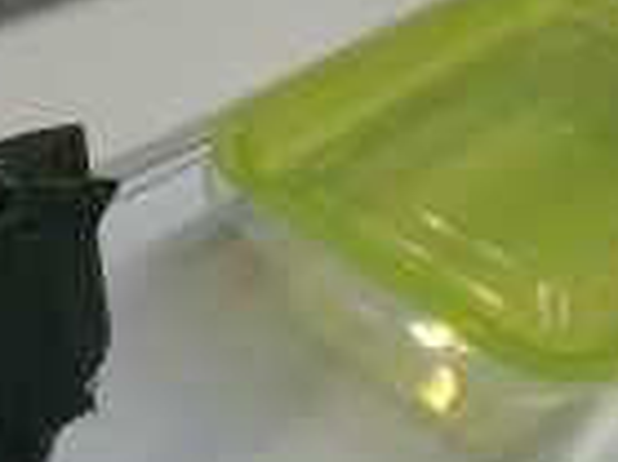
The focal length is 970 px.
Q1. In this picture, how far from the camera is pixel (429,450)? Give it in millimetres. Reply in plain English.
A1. About 218 mm from the camera.

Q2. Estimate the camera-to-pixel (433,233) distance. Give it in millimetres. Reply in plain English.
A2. 268 mm or so.

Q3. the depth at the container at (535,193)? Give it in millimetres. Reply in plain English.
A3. Depth: 283 mm.

